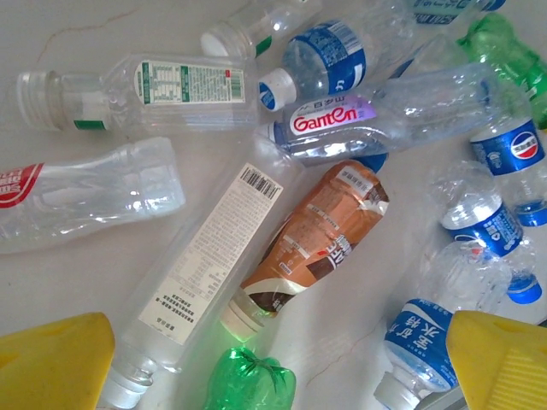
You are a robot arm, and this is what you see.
If the long white-label bottle at (206, 257) is the reference, is the blue-label bottle at (517, 145) closer to the camera or farther away? farther
The long white-label bottle at (206, 257) is the target. Which way does the blue-label bottle at (517, 145) have to move in the image to reach it, right or left? left
If the robot picked up the long white-label bottle at (206, 257), which way would it have to carry it in the image to reach the blue-label bottle at (517, 145), down or up? up
